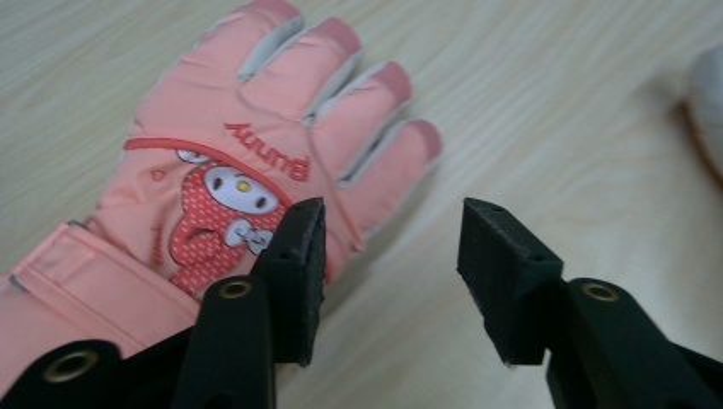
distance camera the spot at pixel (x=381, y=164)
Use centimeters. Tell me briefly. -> Looking through the camera, the spot at pixel (x=381, y=164) is about 14.6 cm away.
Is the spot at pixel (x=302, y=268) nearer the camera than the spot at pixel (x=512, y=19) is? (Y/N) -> Y.
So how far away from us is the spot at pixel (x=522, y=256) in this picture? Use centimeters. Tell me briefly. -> From where the picture was taken, the spot at pixel (x=522, y=256) is about 7.3 cm away.
